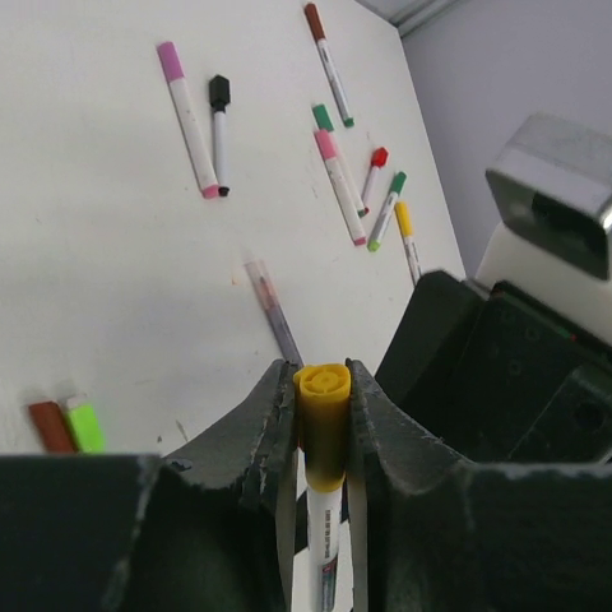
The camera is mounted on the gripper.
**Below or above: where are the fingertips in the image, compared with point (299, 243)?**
In the image, the fingertips are below point (299, 243).

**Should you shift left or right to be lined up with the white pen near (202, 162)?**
The white pen near (202, 162)? left.

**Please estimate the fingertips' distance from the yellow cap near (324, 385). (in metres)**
Roughly 0.032 metres.

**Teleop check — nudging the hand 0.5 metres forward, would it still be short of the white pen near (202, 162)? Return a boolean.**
false

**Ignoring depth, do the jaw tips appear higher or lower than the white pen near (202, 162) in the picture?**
The jaw tips are lower in the picture.

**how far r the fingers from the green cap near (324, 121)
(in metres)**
Looks like 0.419 metres.

